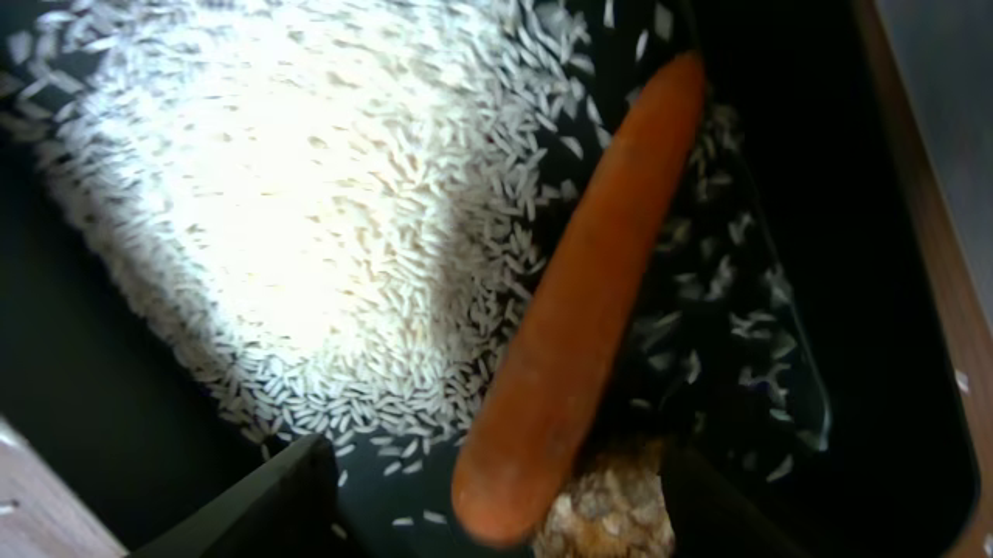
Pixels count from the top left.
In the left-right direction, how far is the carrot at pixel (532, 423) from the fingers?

Right by 0.4 inches

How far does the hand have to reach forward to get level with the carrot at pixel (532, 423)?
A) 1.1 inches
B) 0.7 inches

A

